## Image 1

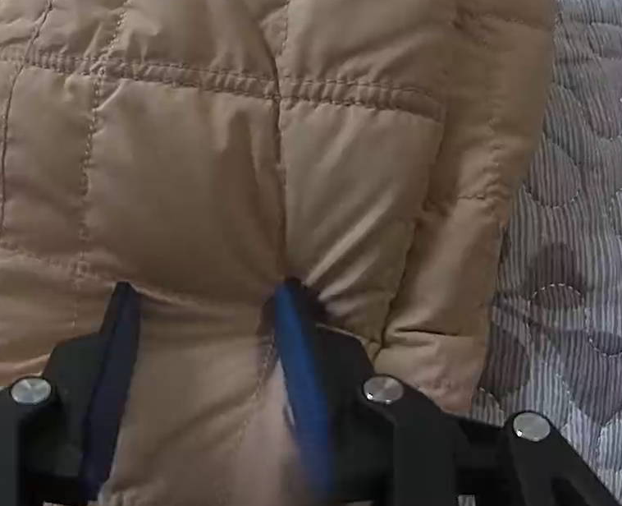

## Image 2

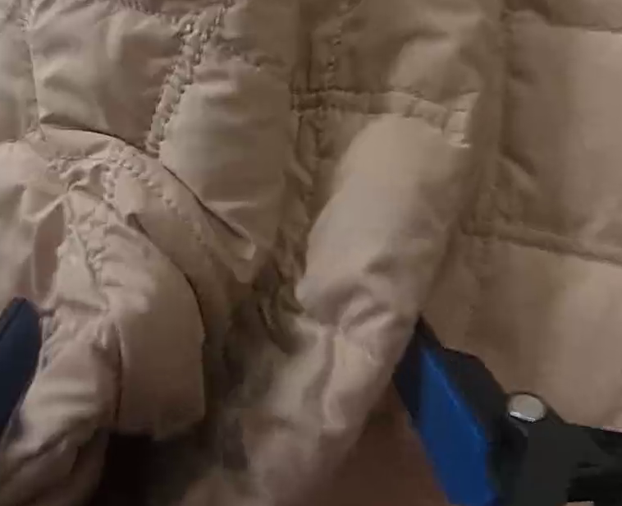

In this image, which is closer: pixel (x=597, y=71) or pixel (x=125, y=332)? pixel (x=125, y=332)
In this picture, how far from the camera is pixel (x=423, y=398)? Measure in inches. roughly 3.9 in
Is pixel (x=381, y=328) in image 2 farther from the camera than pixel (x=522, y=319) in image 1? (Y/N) N
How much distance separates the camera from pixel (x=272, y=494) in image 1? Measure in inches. roughly 4.0 in
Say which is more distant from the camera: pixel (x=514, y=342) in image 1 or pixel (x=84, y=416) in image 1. pixel (x=514, y=342) in image 1
